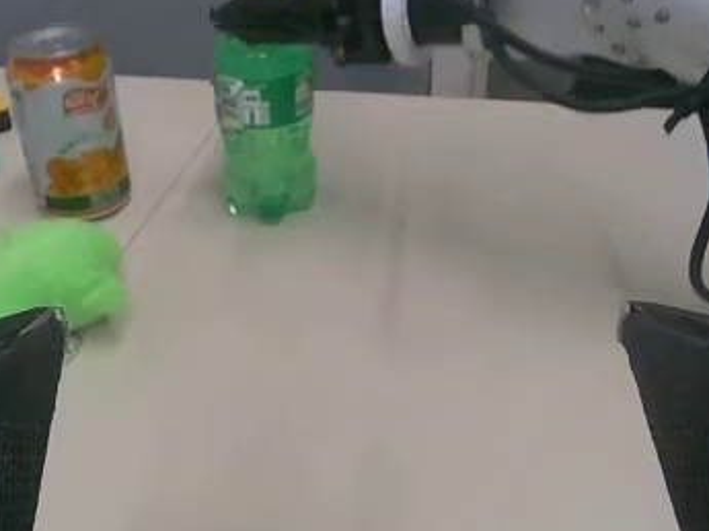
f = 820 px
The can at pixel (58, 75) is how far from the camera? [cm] Around 47.7 centimetres.
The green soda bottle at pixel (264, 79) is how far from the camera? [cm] Around 45.0 centimetres.
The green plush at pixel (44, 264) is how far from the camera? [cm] Around 41.3 centimetres.
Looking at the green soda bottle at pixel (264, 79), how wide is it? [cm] Around 5.2 centimetres.
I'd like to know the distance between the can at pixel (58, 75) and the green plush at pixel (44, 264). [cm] Around 12.9 centimetres.
